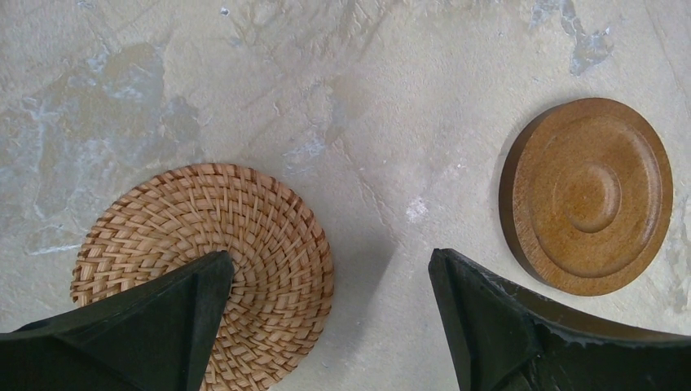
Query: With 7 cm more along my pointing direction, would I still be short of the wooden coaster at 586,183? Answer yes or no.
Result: no
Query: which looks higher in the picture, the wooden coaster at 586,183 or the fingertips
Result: The wooden coaster at 586,183 is higher in the picture.
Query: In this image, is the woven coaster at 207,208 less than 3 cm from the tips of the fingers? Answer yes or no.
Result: no
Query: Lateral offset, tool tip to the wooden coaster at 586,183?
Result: It's 14 cm right.
